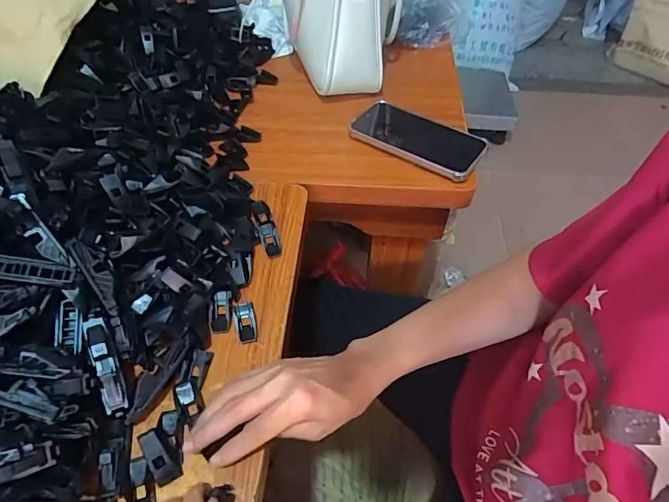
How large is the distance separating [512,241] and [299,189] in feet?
3.746

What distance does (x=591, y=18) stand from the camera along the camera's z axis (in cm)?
187.3

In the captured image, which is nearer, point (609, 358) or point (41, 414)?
point (609, 358)

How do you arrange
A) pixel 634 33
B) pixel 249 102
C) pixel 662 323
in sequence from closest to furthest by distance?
pixel 662 323 < pixel 249 102 < pixel 634 33

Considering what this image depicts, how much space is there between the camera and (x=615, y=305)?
25.4cm

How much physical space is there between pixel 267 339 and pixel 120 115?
33.3 cm

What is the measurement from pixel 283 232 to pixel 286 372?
7.18 inches

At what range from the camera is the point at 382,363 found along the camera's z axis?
362 mm

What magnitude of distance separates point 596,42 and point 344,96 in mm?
1743

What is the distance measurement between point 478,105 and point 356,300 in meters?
1.191

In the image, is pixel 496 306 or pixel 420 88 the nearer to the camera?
pixel 496 306

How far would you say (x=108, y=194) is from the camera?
0.435 m

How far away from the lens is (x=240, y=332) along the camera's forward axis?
1.309ft

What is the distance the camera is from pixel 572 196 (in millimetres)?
1449

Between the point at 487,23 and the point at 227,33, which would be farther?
the point at 487,23

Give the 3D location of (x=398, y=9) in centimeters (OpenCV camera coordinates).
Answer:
(9.0, -33.6, 60.9)

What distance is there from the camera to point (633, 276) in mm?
250

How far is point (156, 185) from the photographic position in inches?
17.60

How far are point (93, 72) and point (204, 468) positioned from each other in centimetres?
49.3

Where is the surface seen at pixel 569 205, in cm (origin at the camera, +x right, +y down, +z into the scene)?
(78.4, -15.0, 145.3)

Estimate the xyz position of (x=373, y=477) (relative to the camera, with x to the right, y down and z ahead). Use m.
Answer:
(0.064, 0.370, 0.706)

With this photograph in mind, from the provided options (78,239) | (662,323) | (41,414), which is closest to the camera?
(662,323)

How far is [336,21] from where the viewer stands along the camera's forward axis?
1.783 ft
